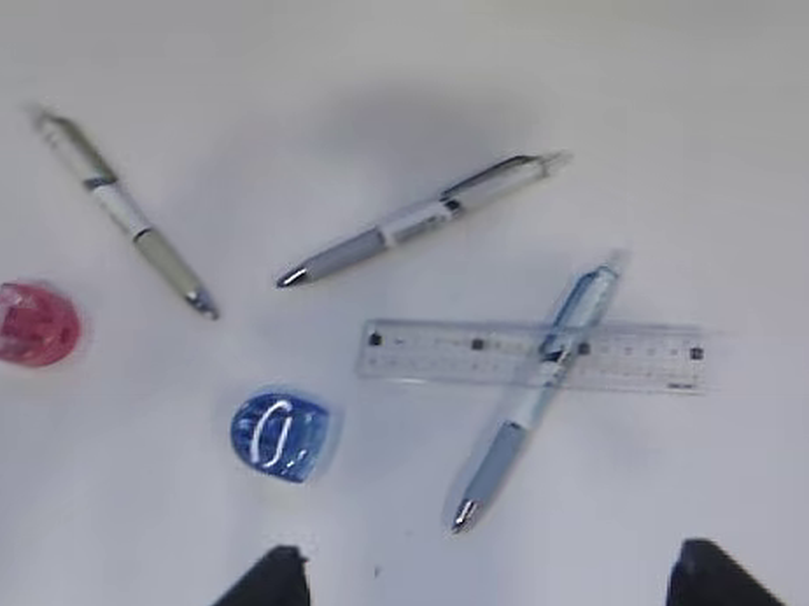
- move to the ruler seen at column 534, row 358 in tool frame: Right: 2.9 centimeters; down: 7.8 centimeters; forward: 26.6 centimeters.
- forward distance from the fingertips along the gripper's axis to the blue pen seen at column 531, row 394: 25.6 centimeters.
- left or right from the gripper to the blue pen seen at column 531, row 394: Right.
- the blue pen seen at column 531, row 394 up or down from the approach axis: Down.
